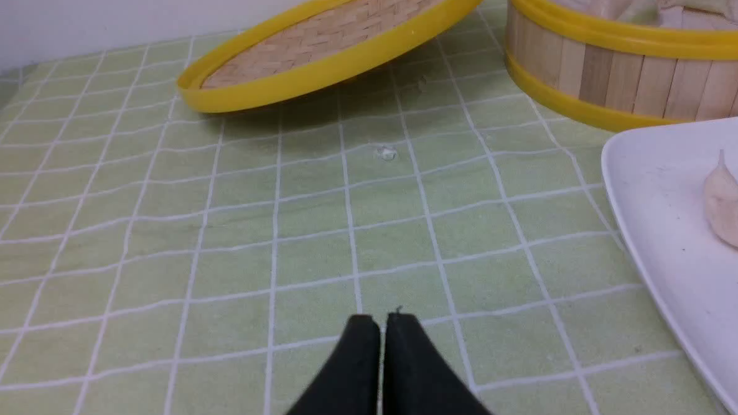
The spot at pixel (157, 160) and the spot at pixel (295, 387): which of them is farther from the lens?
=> That's the spot at pixel (157, 160).
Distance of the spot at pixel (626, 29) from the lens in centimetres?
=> 34.0 cm from the camera.
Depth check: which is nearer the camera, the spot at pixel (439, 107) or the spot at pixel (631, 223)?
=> The spot at pixel (631, 223), it seems.
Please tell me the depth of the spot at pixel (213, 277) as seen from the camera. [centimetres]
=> Maybe 32.7 cm.
